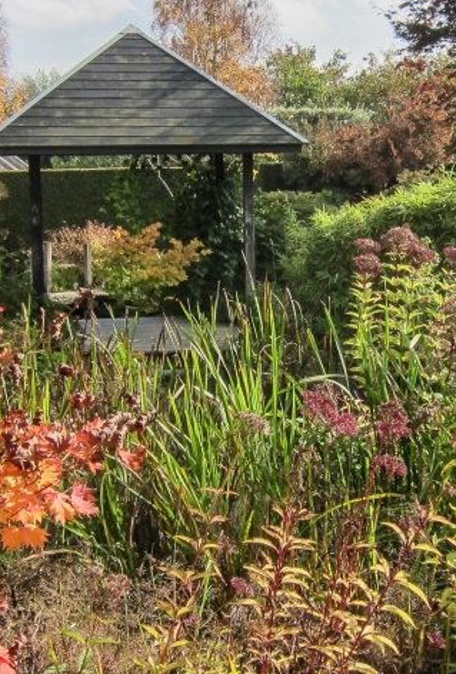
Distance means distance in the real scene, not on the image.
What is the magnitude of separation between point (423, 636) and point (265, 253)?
11570mm

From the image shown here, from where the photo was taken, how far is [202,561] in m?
3.42

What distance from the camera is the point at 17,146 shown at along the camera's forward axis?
882 cm

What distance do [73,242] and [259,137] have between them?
28.6ft

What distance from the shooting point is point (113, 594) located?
9.70 ft

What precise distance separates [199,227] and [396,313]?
25.5 feet

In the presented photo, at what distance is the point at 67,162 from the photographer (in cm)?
2960

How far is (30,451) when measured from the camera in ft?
7.49

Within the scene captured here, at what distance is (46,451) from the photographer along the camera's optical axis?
2334 mm

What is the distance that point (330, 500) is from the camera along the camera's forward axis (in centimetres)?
363

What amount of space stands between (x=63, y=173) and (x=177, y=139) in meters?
10.4

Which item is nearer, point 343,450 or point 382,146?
point 343,450

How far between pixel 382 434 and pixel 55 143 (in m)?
6.57

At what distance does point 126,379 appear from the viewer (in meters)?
4.31

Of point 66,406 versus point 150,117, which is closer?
point 66,406

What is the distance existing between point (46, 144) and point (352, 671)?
681cm

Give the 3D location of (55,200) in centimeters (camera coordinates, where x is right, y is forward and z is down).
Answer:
(-350, 1939, -276)

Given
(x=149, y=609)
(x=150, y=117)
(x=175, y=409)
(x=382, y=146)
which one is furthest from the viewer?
(x=382, y=146)

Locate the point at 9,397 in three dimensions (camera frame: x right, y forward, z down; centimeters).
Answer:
(-106, 463, 29)

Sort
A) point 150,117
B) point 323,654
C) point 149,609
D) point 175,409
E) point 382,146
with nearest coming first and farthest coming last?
1. point 323,654
2. point 149,609
3. point 175,409
4. point 150,117
5. point 382,146

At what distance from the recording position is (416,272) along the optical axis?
455 cm

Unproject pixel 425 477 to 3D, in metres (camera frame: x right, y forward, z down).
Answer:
(0.71, 3.50, 0.51)

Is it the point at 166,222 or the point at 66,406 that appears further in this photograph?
the point at 166,222
